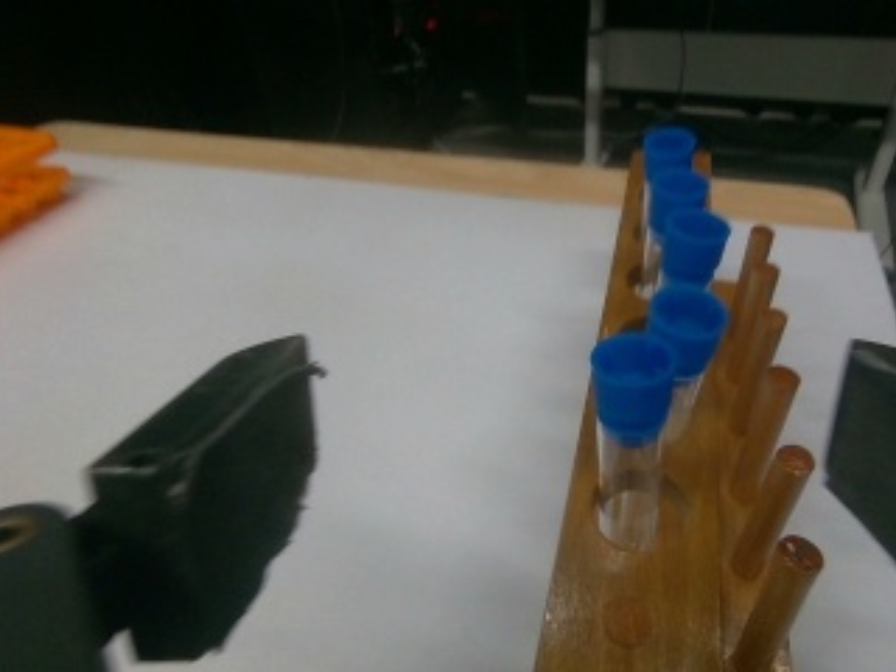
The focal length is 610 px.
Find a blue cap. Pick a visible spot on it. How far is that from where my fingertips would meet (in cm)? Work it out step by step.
Where the fingertips would meet: at (556, 370), depth ≈ 11.2 cm
Blue cap: at (631, 357), depth ≈ 11.9 cm
Ahead = object depth − fingertip depth = 11.9 − 11.2 = 0.7 cm
Right of the fingertips ≈ 1.5 cm
Down from the fingertips ≈ -0.2 cm
Distance = √(ahead² + right² + down²) = √(0.7² + 1.5² + (-0.2)²) = 1.7 cm
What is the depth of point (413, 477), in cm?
25.4
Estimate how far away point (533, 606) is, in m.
0.210
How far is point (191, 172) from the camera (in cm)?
49.4
